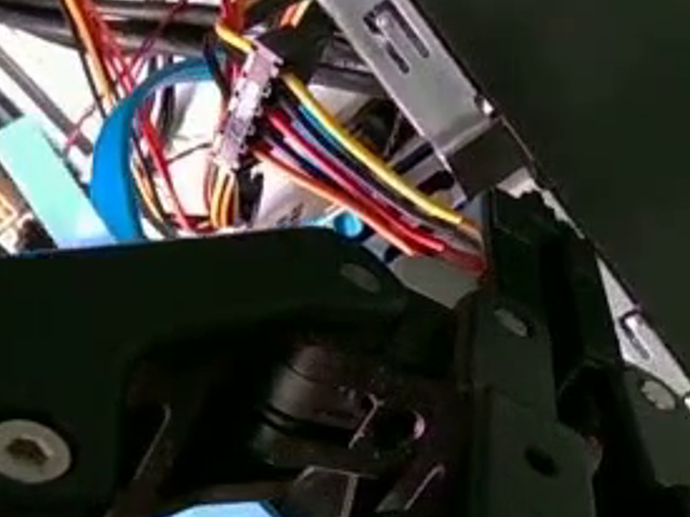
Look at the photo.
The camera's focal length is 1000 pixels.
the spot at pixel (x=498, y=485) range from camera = 0.084 m
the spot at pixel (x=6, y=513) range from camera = 0.069 m
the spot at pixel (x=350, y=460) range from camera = 0.112 m
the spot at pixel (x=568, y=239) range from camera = 0.150 m
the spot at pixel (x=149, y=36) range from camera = 0.270 m
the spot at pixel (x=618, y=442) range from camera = 0.113 m
